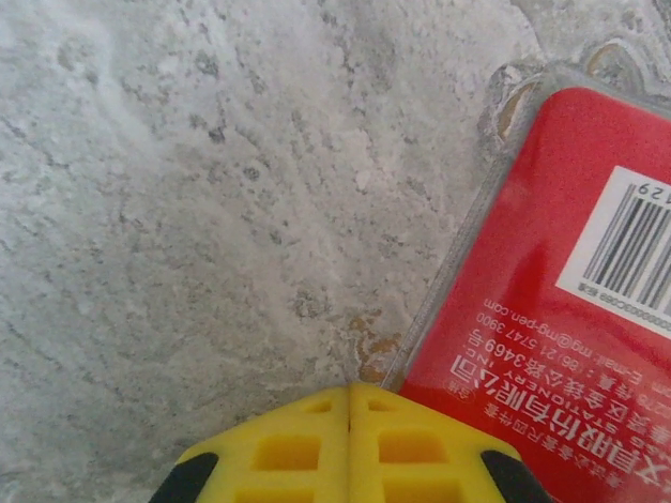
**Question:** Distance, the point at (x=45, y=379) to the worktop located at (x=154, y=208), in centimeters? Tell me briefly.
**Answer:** They're about 3.3 centimetres apart.

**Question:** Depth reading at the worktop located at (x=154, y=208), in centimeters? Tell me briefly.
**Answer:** I'd estimate 6.7 centimetres.

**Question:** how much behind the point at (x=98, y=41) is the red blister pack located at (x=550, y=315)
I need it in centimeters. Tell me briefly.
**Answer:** My estimate is 2.6 centimetres.

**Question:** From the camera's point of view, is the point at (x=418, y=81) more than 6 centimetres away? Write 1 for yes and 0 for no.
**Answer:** 1

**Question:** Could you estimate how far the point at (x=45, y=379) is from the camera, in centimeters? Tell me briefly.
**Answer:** The depth is 6.8 centimetres.

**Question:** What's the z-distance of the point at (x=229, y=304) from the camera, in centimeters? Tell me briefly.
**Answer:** It's about 7.6 centimetres away.

